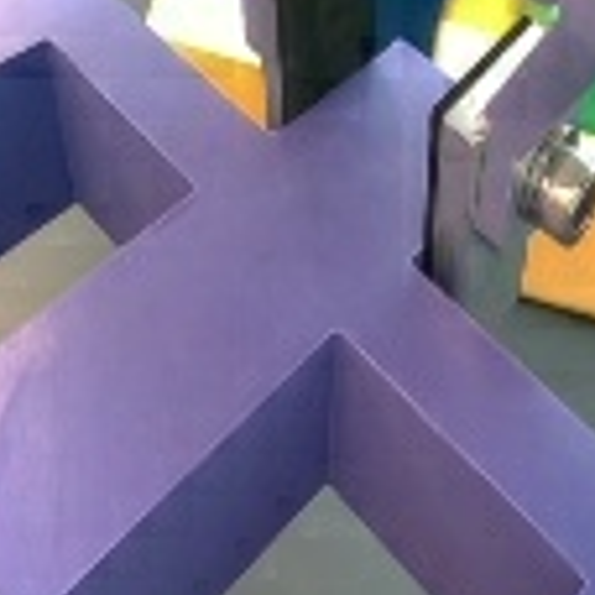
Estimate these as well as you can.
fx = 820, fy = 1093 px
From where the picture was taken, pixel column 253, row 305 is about 12.2 cm away.
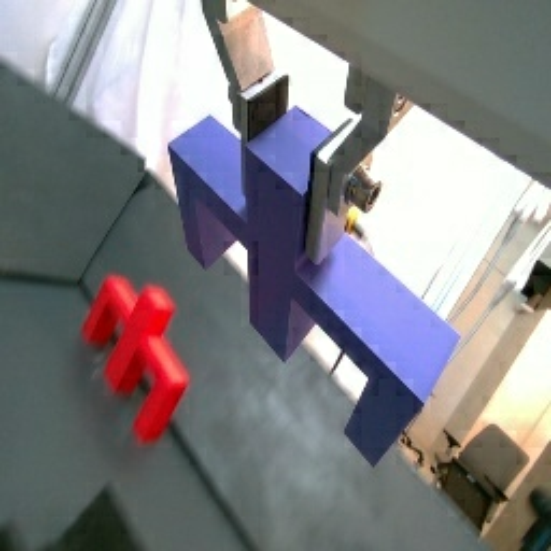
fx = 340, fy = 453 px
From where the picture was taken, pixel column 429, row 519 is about 40.9 cm away.
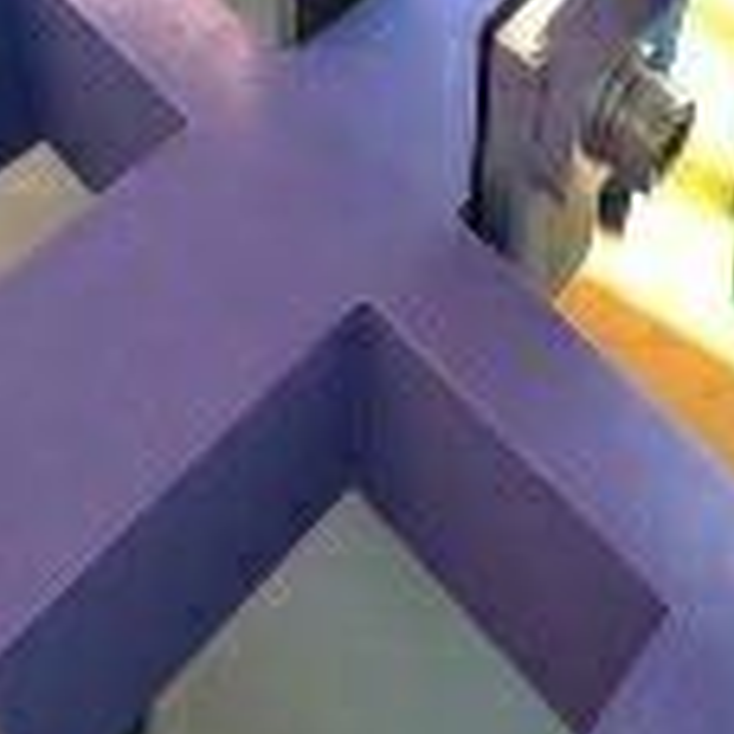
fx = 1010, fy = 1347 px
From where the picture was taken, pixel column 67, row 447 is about 10.9 cm away.
